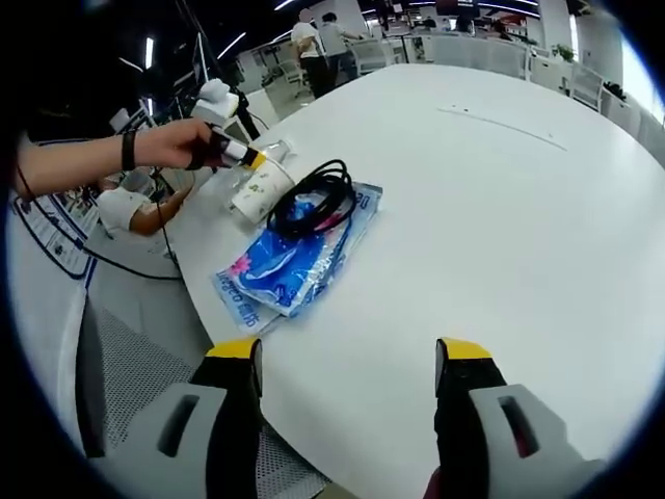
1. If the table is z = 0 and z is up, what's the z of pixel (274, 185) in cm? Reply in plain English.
Pixel (274, 185) is 3.9 centimetres above the table.
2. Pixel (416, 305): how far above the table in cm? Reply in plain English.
Measured up from the table, pixel (416, 305) is at 0.0 centimetres.
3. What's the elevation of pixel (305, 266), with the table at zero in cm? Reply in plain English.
Pixel (305, 266) is 1.6 centimetres above the table.
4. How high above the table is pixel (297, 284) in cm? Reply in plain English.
Pixel (297, 284) is 1.6 centimetres above the table.
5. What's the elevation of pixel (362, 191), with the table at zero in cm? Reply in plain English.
Relative to the table, the height of pixel (362, 191) is 2.5 centimetres.
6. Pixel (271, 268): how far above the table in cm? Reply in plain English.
Relative to the table, the height of pixel (271, 268) is 3.2 centimetres.
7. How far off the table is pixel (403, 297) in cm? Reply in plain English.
Relative to the table, the height of pixel (403, 297) is 0.0 centimetres.
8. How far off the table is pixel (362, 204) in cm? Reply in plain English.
Relative to the table, the height of pixel (362, 204) is 1.7 centimetres.
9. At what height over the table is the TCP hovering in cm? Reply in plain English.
The tool tip's height over the table is 5.0 centimetres.
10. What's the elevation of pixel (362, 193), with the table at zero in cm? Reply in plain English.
Measured up from the table, pixel (362, 193) is at 2.3 centimetres.
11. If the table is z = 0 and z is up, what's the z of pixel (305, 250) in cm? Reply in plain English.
Pixel (305, 250) is 1.8 centimetres above the table.
